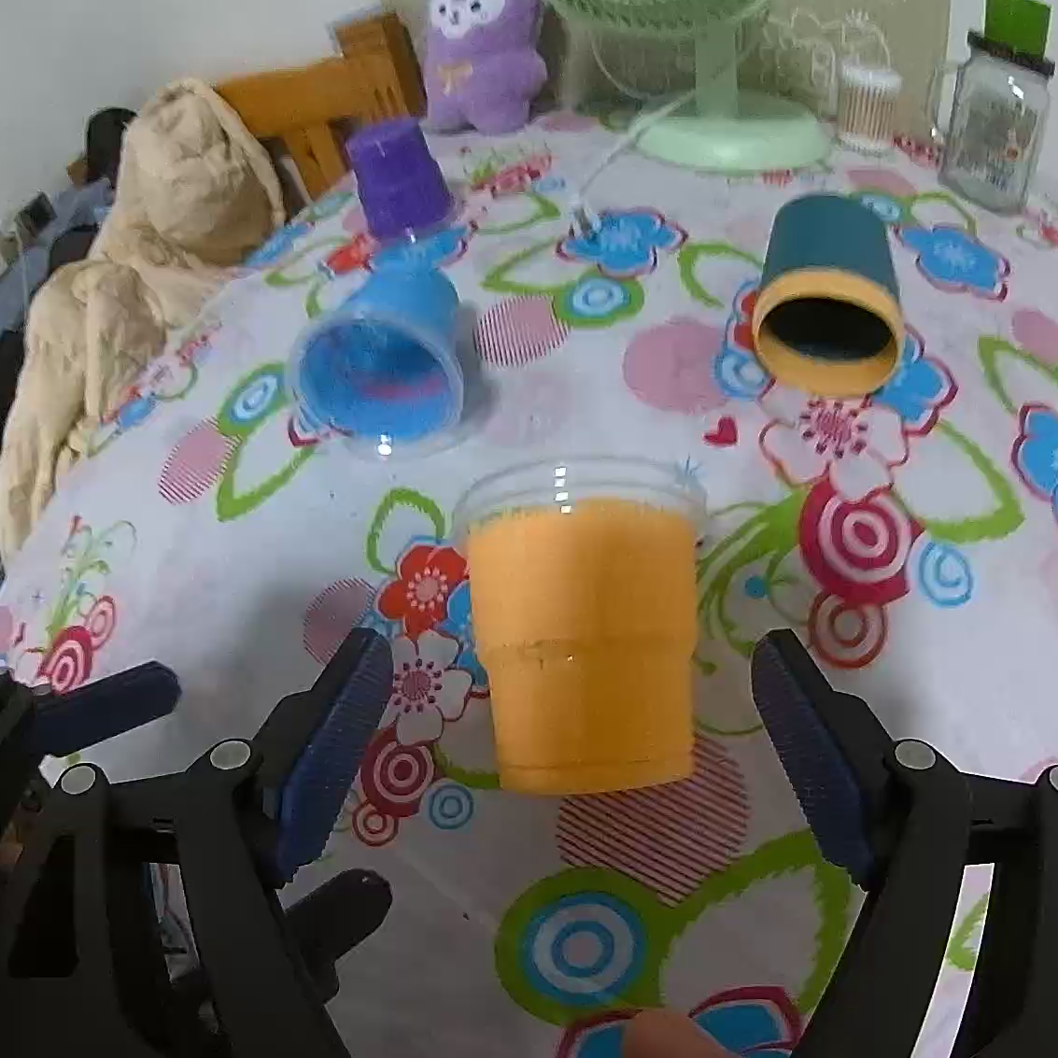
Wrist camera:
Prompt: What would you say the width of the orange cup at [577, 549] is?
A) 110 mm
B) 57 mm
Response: B

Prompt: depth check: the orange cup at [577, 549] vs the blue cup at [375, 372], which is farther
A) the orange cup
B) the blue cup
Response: B

